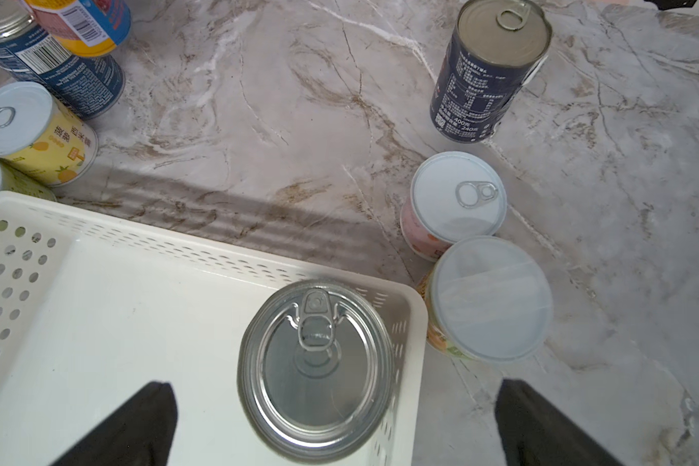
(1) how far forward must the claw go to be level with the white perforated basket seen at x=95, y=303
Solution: 173 mm
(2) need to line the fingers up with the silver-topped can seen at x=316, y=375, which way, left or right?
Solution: left
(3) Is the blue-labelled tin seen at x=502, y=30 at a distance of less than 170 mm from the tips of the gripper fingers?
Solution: no
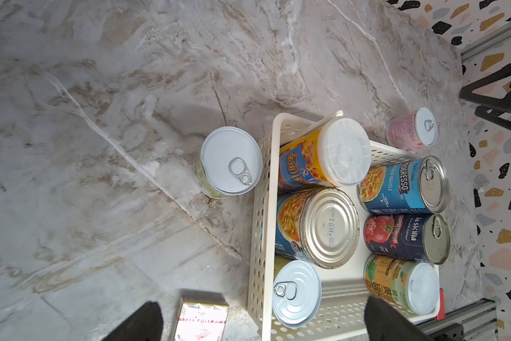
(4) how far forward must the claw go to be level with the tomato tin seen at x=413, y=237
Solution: 199 mm
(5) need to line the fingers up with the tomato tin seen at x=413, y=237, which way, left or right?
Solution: right
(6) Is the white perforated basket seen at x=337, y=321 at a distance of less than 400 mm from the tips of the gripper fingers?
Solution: yes
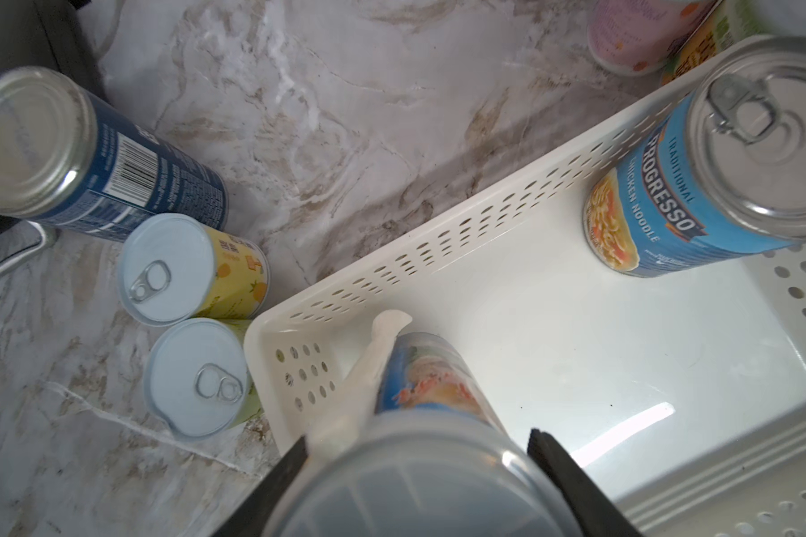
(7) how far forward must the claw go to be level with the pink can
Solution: 206 mm
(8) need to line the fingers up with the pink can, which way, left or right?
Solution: right
